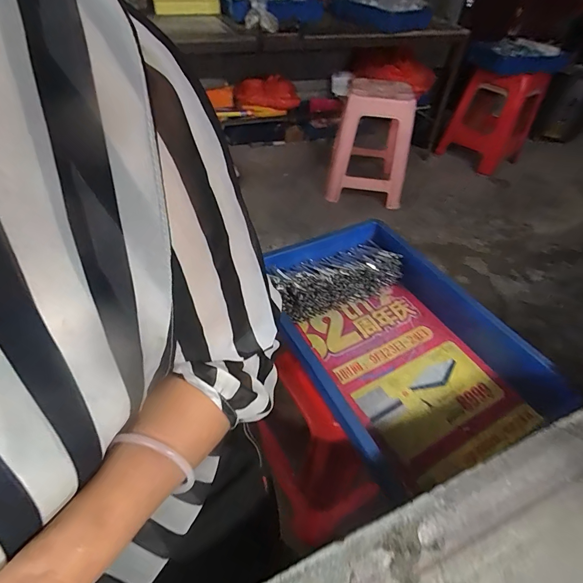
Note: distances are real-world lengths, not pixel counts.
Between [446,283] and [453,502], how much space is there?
0.36 metres

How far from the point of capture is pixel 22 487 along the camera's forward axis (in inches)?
6.44

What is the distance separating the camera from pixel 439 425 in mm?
464

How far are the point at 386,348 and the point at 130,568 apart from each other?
414 millimetres

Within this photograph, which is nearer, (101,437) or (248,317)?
(101,437)

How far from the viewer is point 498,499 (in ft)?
0.86

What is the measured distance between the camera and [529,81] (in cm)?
154.2

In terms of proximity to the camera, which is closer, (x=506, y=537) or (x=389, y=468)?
(x=506, y=537)

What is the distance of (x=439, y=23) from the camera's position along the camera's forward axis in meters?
1.37

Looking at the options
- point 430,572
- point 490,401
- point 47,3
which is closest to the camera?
point 47,3

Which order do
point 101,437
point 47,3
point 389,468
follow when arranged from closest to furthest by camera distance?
point 47,3 → point 101,437 → point 389,468

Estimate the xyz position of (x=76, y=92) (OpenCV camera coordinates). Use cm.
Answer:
(-7.5, -7.0, 12.1)

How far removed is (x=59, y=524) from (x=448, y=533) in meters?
0.25

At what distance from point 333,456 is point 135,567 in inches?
13.40

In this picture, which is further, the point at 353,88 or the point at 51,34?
the point at 353,88

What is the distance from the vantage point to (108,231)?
14.3cm

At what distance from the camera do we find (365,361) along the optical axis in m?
0.53

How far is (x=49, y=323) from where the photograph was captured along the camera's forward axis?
148 mm

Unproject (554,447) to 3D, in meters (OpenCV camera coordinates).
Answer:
(0.221, 0.131, 0.291)

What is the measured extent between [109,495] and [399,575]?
194 mm

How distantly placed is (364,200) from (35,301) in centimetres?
155.0

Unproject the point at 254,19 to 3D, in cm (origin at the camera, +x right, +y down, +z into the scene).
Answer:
(-13.7, -100.9, 128.0)

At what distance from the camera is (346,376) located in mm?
511
